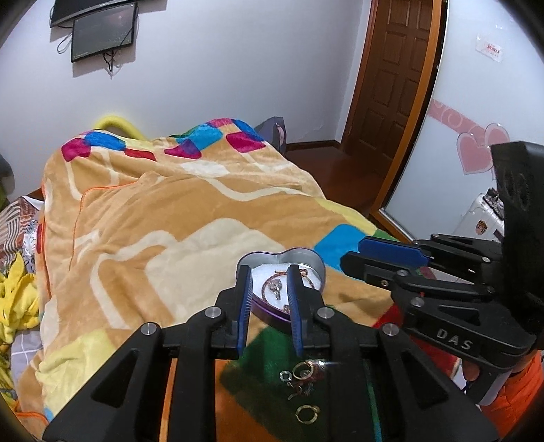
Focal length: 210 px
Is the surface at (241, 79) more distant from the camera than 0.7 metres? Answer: Yes
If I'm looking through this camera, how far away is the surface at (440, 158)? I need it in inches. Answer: 32.0 inches
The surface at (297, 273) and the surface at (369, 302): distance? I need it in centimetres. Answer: 16.9 centimetres
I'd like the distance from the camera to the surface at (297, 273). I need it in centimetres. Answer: 11.2 centimetres
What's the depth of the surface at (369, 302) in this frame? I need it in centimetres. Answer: 22.5 centimetres
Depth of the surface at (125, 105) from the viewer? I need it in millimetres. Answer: 935 millimetres
